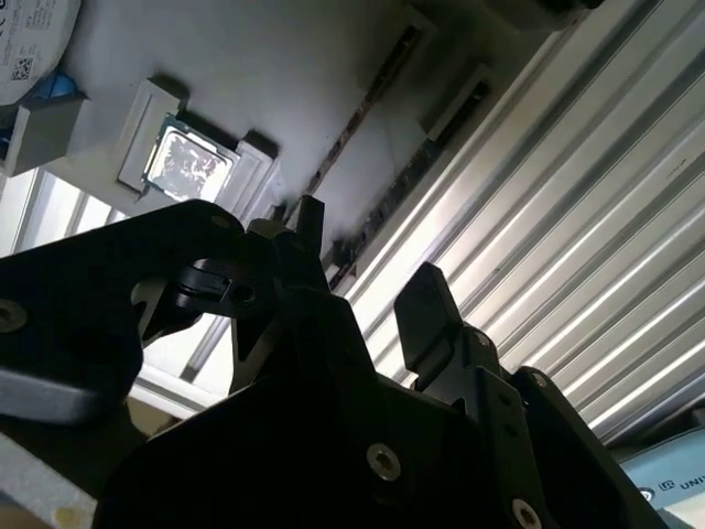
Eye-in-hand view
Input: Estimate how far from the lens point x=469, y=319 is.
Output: Around 26.4 centimetres.
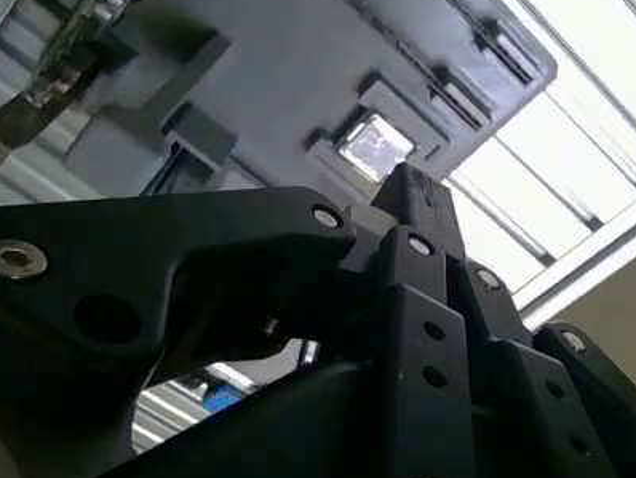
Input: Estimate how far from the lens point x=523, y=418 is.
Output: Around 8.3 centimetres.
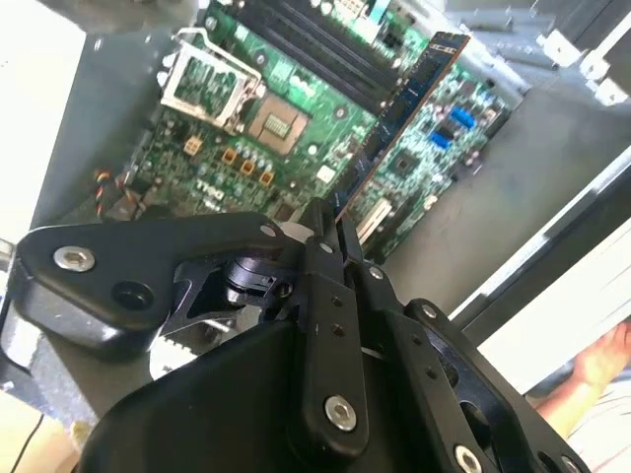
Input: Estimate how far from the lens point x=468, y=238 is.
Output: Around 29.8 centimetres.
